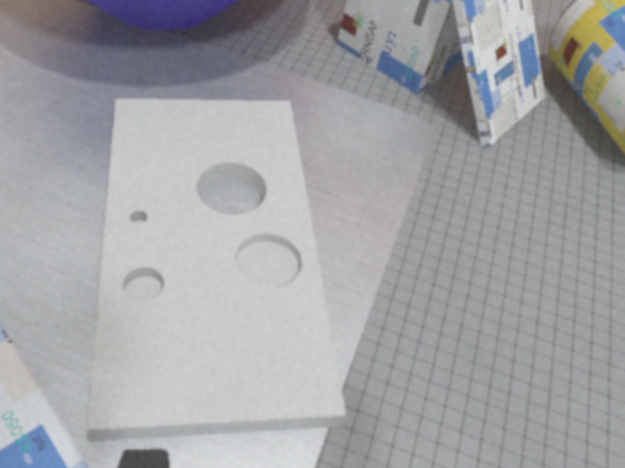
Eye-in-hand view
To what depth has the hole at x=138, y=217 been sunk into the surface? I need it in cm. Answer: 0.8
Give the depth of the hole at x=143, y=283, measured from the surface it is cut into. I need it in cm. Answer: 0.8
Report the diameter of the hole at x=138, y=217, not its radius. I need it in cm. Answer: 0.9
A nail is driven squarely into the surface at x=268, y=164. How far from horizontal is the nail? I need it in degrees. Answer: 90
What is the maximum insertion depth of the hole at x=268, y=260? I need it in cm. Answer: 0.7
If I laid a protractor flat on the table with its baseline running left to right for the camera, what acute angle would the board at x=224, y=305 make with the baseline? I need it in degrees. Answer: 82
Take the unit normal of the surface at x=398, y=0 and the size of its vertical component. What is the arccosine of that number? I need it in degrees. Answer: 90
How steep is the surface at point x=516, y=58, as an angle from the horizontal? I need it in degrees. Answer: 55
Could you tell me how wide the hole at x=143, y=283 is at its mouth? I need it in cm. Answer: 1.9
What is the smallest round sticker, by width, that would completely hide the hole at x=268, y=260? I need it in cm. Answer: 3.3
